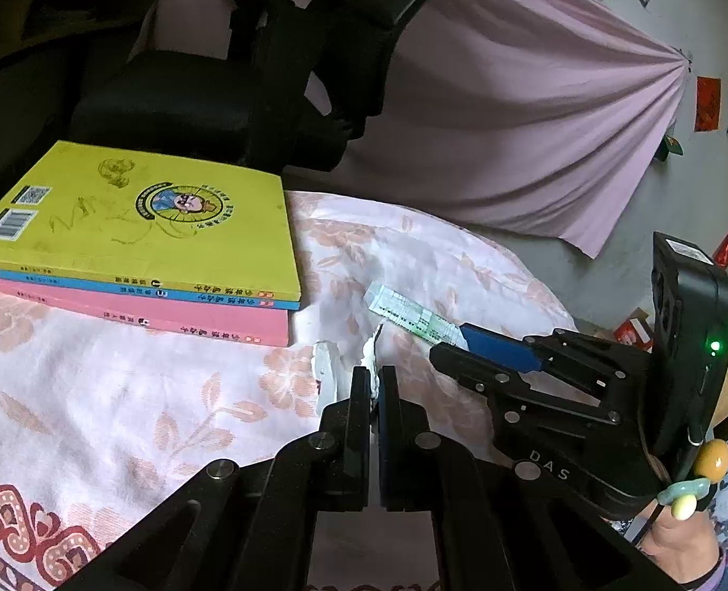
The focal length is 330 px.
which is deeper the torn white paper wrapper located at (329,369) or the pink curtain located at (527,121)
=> pink curtain
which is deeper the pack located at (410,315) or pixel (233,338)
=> pack located at (410,315)
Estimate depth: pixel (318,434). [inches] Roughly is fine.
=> 3
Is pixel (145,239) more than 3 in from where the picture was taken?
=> Yes.
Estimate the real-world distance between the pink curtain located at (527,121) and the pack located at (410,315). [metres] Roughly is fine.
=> 1.01
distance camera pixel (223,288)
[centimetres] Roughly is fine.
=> 14
